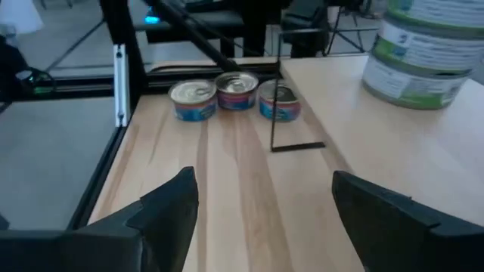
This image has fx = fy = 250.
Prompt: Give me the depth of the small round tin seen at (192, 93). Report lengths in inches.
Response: 17.7 inches

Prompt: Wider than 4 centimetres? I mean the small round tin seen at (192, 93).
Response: Yes

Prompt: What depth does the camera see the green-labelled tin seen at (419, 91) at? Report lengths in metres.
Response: 0.209 metres

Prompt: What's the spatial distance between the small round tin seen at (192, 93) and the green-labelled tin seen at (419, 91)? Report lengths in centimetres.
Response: 34.8 centimetres

